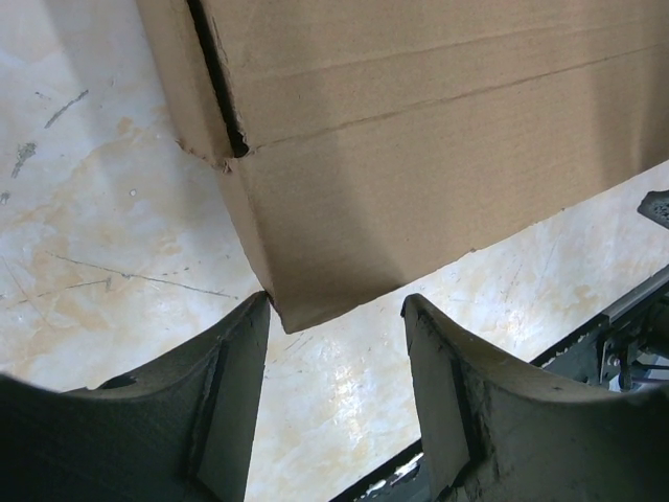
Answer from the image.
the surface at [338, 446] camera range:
0.273 m
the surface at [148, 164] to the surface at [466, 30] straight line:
0.130 m
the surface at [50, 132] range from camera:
0.145 m
